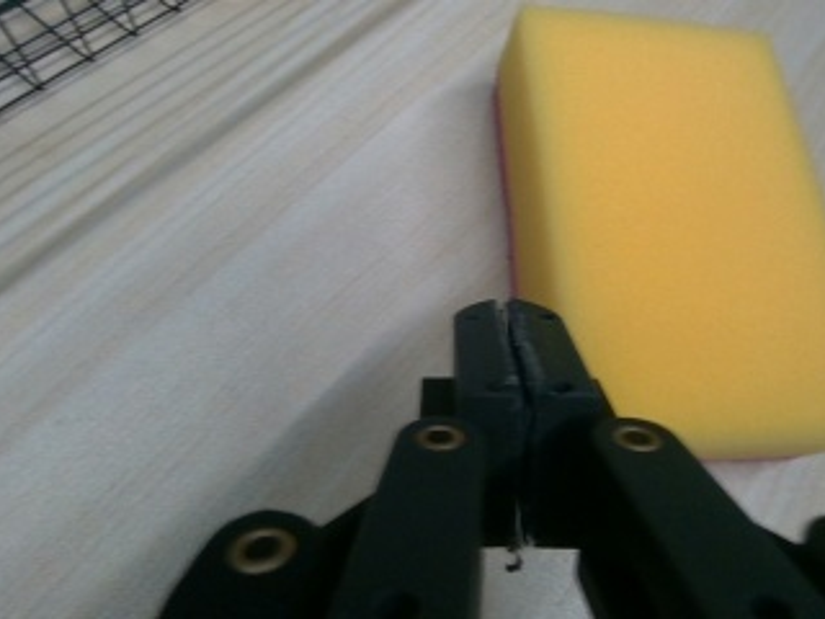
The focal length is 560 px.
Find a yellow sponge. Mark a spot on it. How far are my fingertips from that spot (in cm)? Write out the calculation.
Where the fingertips would meet: at (501, 346), depth ≈ 11.4 cm
Yellow sponge: at (679, 254), depth ≈ 12.1 cm
Forward = object depth − fingertip depth = 12.1 − 11.4 = 0.7 cm
Right of the fingertips ≈ 3.9 cm
Down from the fingertips ≈ -2.0 cm
Total distance = √(forward² + right² + down²) = √(0.7² + 3.9² + (-2.0)²) = 4.4 cm
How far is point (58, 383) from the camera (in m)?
0.12
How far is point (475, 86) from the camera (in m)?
0.16
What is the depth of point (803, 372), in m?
0.11
